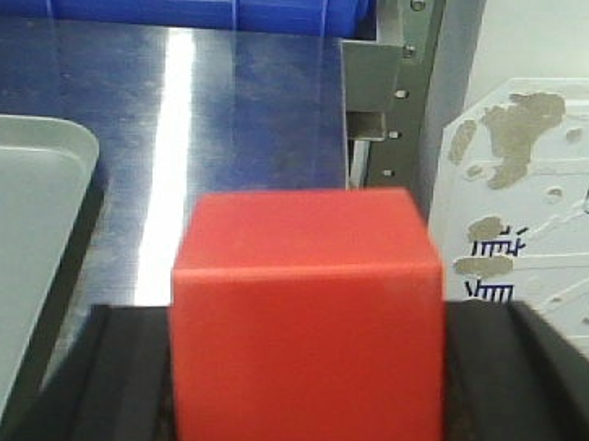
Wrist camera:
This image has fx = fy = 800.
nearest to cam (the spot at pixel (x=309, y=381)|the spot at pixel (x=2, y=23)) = The spot at pixel (x=309, y=381)
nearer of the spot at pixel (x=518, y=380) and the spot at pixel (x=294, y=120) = The spot at pixel (x=518, y=380)
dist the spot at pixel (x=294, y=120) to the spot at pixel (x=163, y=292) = 15.8 cm
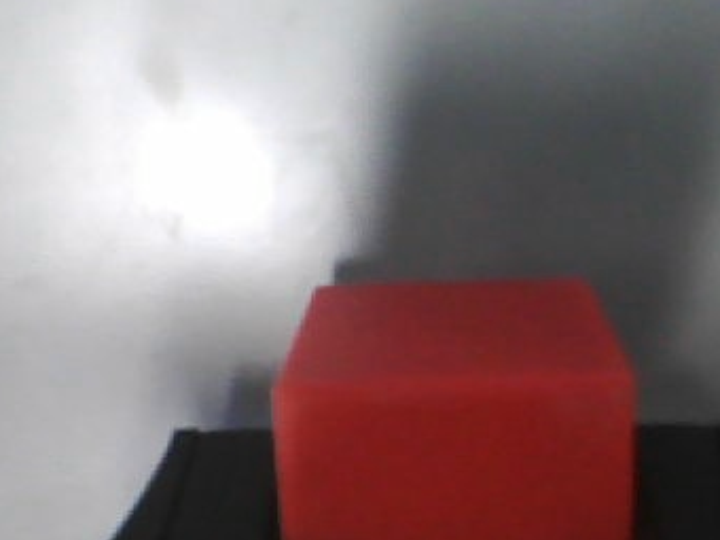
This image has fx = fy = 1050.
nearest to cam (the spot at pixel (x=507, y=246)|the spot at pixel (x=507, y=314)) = The spot at pixel (x=507, y=314)
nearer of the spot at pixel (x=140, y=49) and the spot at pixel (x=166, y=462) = The spot at pixel (x=166, y=462)
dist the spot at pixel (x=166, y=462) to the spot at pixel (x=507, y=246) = 5.7 cm
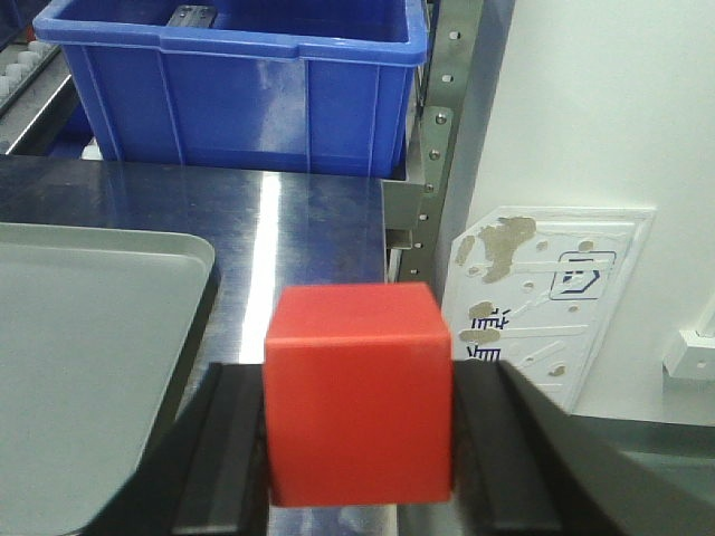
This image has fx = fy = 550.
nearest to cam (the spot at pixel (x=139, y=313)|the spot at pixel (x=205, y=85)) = The spot at pixel (x=139, y=313)
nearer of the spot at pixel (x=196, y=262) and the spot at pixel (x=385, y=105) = The spot at pixel (x=196, y=262)
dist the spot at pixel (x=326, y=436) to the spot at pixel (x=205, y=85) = 49.0 cm
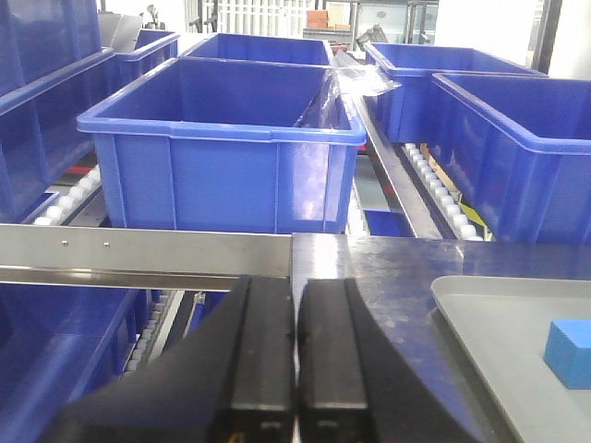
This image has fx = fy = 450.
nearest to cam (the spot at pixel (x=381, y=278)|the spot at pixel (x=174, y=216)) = The spot at pixel (x=381, y=278)
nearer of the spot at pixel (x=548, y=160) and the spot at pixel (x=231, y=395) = The spot at pixel (x=231, y=395)
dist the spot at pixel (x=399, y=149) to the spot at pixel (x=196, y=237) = 60.2 cm
